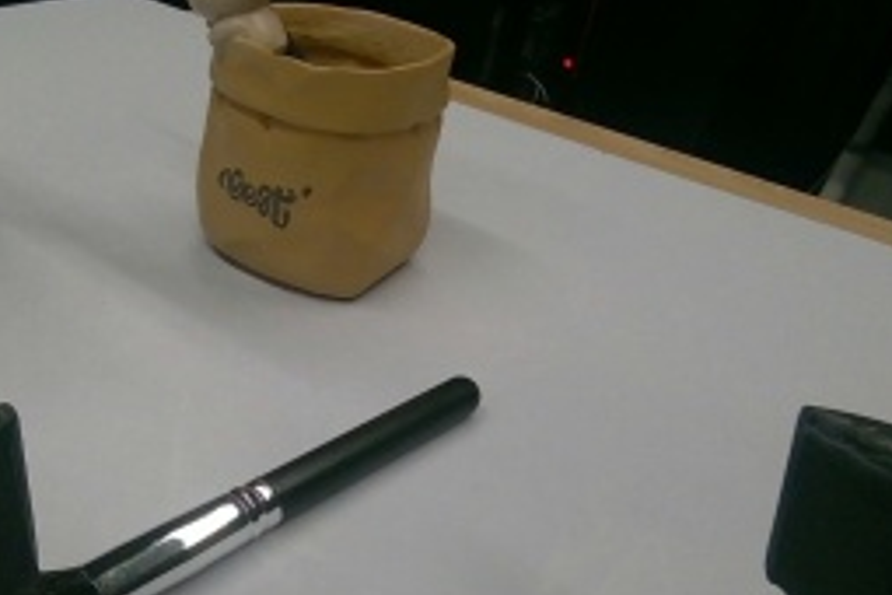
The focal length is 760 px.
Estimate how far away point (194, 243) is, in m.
0.289
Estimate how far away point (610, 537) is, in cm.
18.9
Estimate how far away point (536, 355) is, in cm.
24.8
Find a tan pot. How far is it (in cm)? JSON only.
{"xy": [327, 110], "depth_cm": 22.1}
